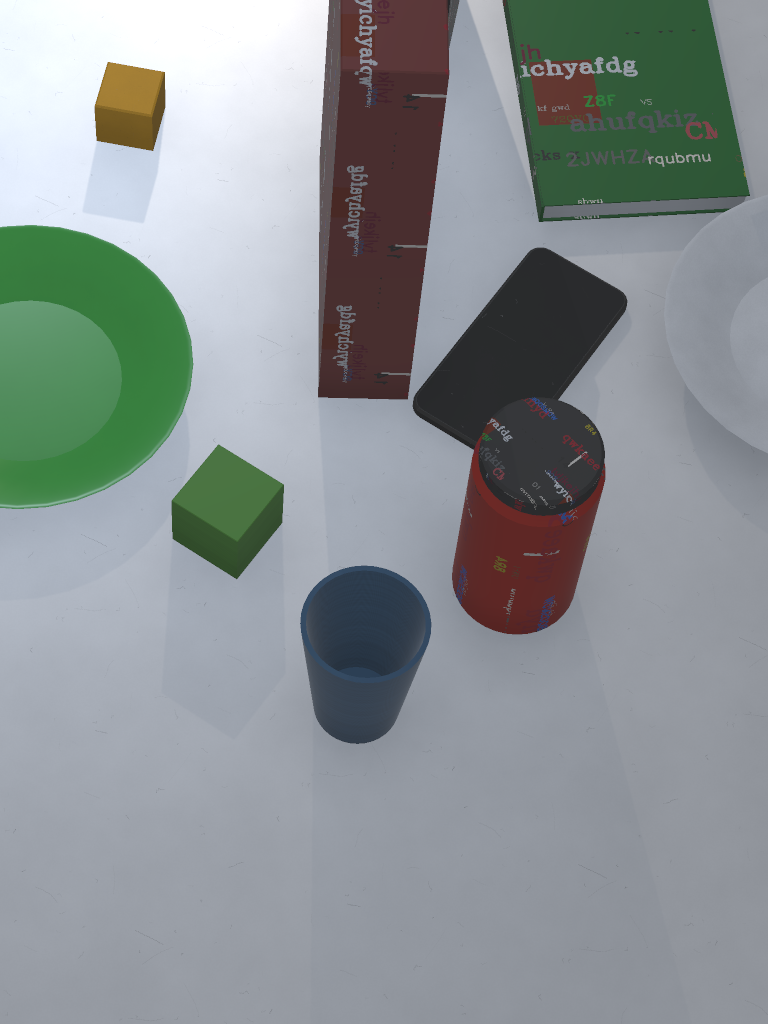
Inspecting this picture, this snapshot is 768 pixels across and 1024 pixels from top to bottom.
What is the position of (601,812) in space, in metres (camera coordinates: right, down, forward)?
(0.119, 0.164, 1.373)

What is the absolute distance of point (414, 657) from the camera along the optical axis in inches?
51.24

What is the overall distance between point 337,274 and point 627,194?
25.8 centimetres

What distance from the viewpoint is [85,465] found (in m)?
1.447

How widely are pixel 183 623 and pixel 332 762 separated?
0.387ft

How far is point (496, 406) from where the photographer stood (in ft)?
4.877

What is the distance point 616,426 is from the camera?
149.4 centimetres

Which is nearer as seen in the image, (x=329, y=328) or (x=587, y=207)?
(x=329, y=328)

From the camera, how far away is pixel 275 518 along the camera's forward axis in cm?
143.2

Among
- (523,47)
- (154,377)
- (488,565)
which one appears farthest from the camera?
(523,47)

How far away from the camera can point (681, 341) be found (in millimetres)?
1501

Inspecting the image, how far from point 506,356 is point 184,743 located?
0.311 metres

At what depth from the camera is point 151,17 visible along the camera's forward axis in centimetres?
162.4

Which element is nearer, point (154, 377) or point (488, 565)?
point (488, 565)

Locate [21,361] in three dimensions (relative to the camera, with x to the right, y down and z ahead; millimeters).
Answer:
(-214, -89, 1487)

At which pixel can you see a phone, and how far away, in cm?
(521, 344), 150.9 cm

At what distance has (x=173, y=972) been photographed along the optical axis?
4.316ft

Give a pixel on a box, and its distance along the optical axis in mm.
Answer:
(377, 188), 1311 mm

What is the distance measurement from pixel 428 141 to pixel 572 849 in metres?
0.388
